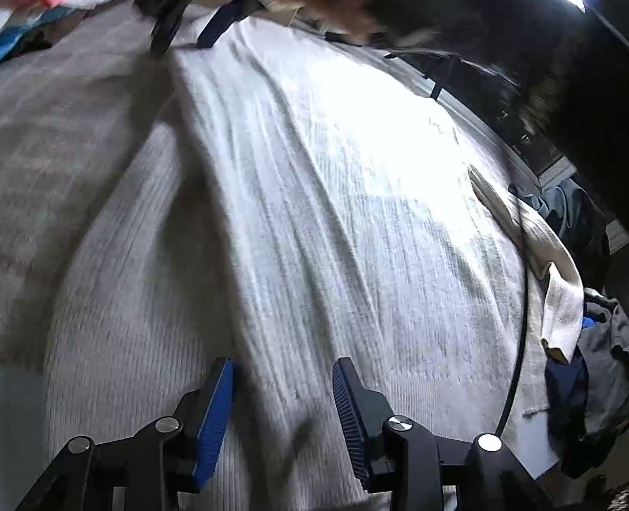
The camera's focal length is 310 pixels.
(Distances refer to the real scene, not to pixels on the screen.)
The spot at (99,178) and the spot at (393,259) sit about 175 millimeters from each other.
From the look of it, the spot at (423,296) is 184 millimeters from the camera.
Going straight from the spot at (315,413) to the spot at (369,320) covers 56 millimeters.
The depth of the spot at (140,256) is 116 millimeters.
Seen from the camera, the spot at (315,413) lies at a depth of 115 millimeters.
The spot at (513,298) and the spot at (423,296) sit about 156 millimeters from each other.
